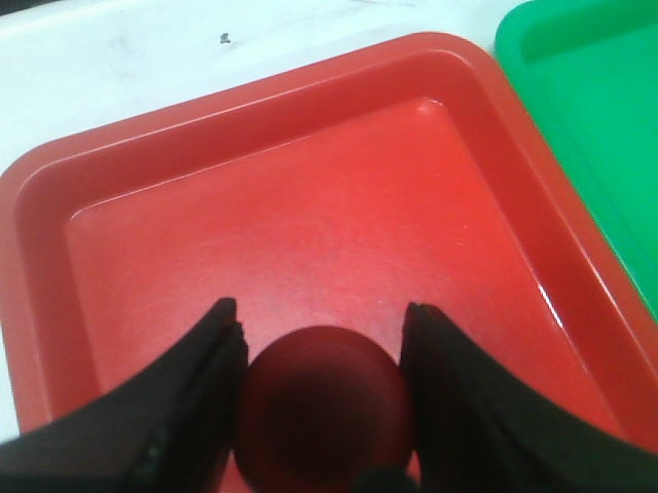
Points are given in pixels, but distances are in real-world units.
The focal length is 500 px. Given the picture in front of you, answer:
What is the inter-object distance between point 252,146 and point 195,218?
0.049 metres

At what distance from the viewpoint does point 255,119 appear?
10.25 inches

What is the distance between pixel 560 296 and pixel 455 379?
0.598 ft

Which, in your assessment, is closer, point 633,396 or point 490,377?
point 490,377

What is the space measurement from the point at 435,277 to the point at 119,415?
202 millimetres

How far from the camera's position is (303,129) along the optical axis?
0.909ft

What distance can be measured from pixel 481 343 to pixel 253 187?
0.140m

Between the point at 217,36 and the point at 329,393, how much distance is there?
10.32 inches

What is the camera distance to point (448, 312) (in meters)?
0.249

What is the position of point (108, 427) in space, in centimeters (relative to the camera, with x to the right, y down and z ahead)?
(-2.9, 2.7, 6.8)

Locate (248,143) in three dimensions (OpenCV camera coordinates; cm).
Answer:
(-4.4, -4.3, 27.0)

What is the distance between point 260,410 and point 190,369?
0.076 ft

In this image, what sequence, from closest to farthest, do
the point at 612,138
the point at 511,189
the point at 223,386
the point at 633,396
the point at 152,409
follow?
1. the point at 152,409
2. the point at 223,386
3. the point at 633,396
4. the point at 511,189
5. the point at 612,138

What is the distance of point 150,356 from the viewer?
0.235 metres

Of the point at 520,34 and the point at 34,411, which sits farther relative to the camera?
the point at 520,34

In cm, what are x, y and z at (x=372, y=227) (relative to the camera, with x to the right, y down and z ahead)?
(2.2, 0.2, 26.4)

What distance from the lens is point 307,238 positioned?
0.260 meters

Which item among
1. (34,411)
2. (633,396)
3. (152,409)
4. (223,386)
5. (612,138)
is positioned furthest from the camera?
(612,138)

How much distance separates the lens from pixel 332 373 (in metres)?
0.102

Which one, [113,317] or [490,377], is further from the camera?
[113,317]

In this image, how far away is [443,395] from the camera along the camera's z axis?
0.093 m

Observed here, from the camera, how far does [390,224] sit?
0.869 ft

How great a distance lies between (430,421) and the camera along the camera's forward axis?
3.93 inches
